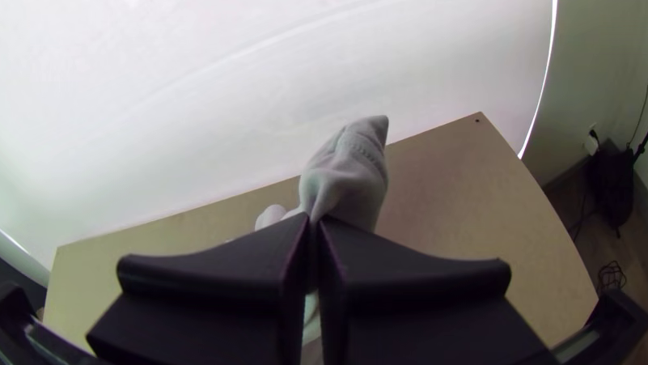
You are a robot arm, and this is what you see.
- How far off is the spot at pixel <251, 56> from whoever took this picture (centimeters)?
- Around 34.0 centimeters.
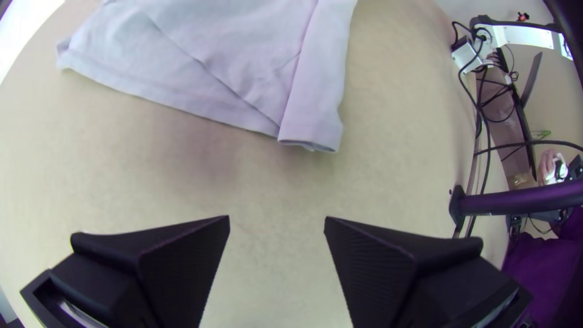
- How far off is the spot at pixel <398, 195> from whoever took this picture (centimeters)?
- Around 18.0 centimeters.
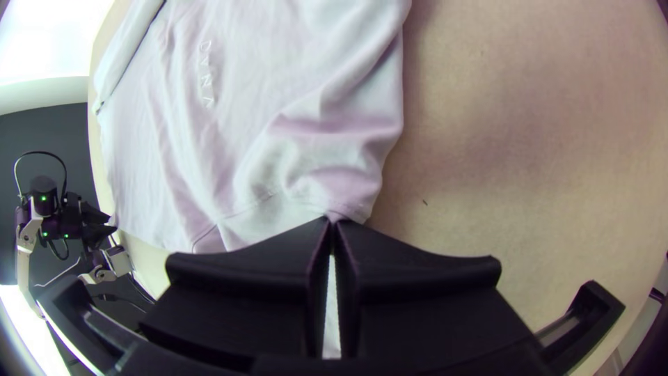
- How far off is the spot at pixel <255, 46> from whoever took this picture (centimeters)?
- Around 14.0 centimeters.
